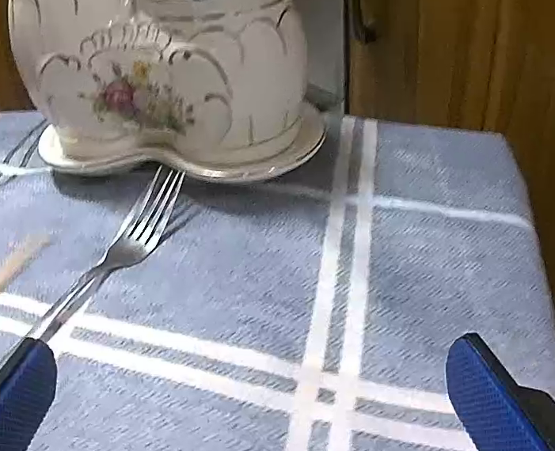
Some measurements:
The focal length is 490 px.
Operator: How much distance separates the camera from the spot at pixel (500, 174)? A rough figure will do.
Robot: 28 cm
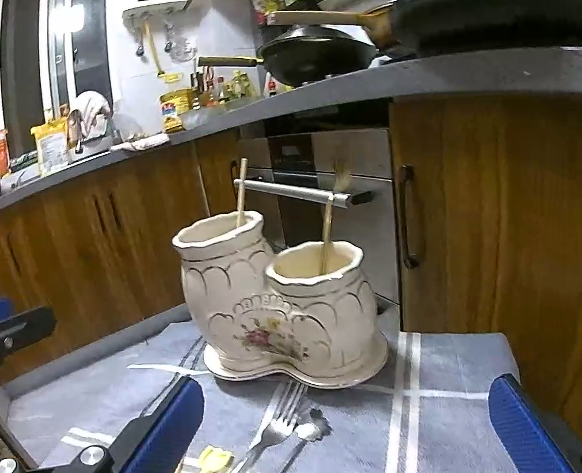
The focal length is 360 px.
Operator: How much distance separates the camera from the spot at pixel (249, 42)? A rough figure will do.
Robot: 166 cm
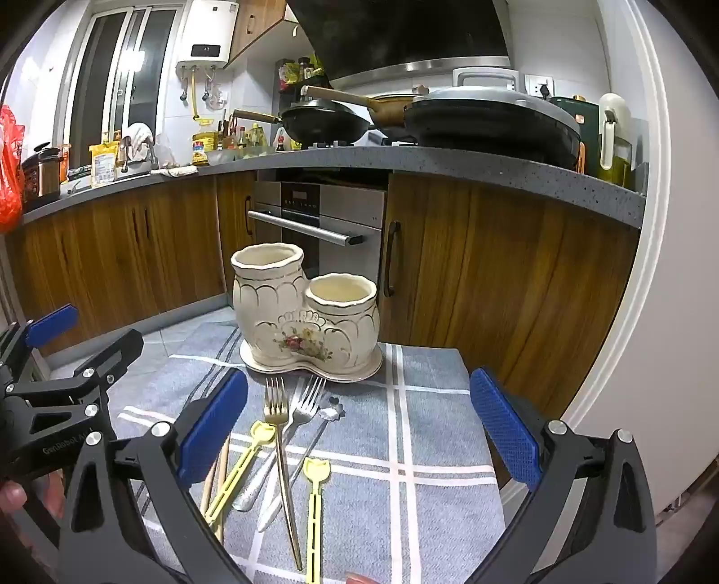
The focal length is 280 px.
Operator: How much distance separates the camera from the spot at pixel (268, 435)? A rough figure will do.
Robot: 25 cm
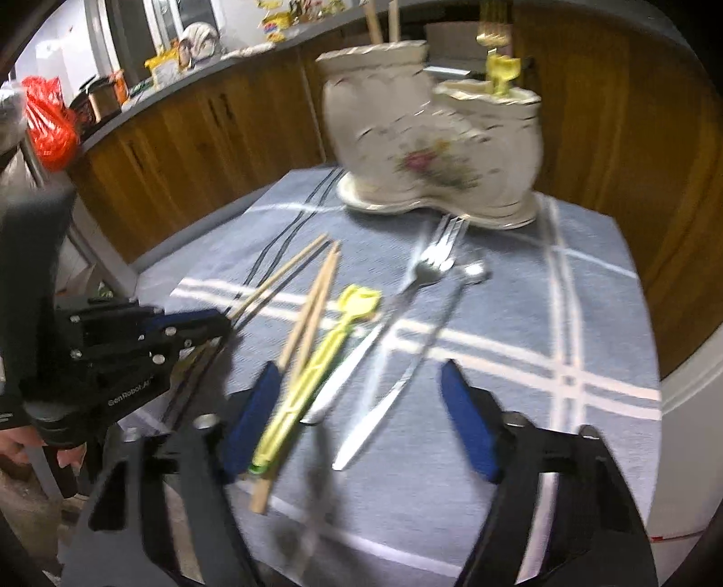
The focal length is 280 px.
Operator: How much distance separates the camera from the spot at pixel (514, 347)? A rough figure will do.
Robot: 15 cm
